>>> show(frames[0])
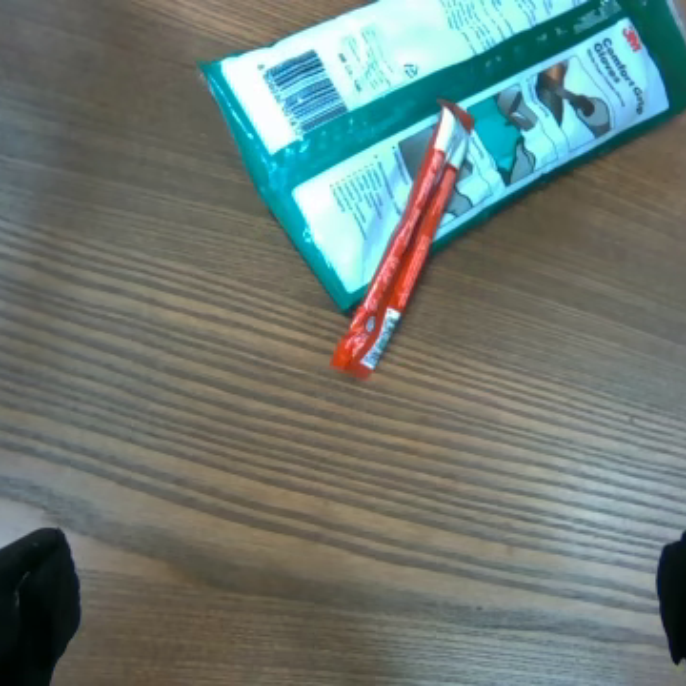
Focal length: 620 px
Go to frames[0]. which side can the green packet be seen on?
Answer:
right
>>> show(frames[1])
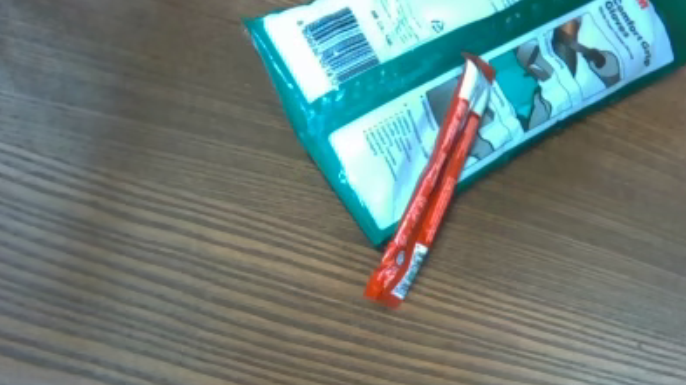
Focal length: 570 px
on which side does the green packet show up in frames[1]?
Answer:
right
